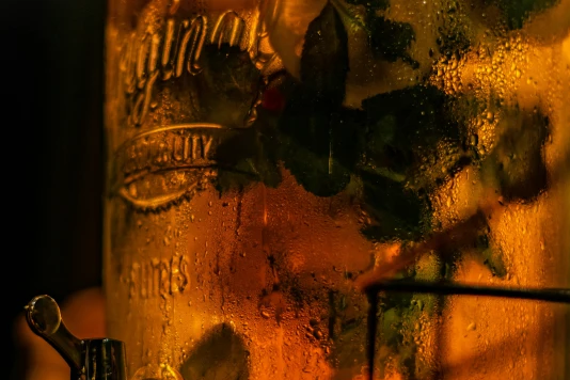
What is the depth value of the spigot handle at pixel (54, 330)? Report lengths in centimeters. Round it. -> 58
